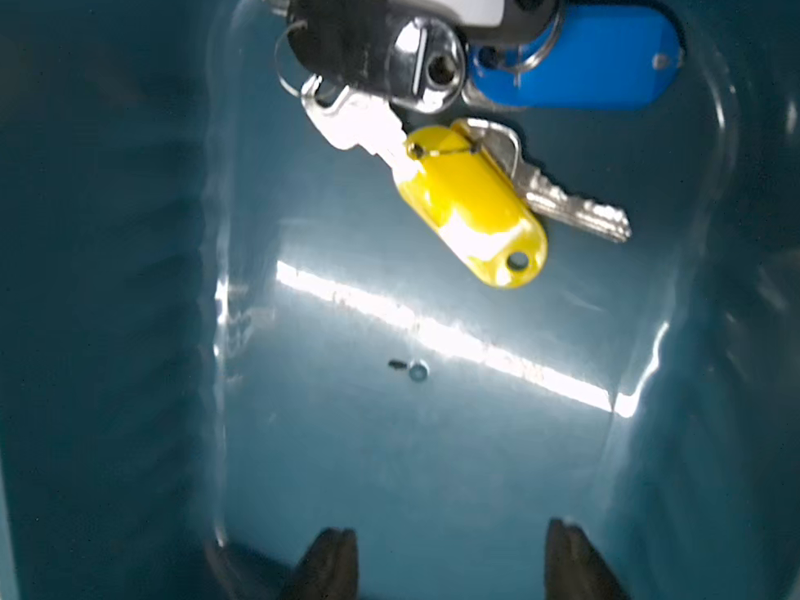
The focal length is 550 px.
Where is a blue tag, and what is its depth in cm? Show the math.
Pixel: (614, 59)
Opposite edges: (471, 57), (681, 57)
Size in pixels = 681 - 471 = 210 px
True size ≈ 4.8 cm
Distance = focal length · true size / size in pixels = 550 · 4.8 / 210 = 12.6 cm
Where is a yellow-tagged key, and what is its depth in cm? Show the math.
Pixel: (456, 189)
Opposite edges: (409, 137), (536, 275)
Size in pixels = √((536 - 409)² + (275 - 137)²) = 188 px
True size ≈ 4.8 cm
Distance = focal length · true size / size in pixels = 550 · 4.8 / 188 = 14.0 cm
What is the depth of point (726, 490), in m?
0.119
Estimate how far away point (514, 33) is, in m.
0.123
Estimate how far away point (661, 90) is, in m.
0.130
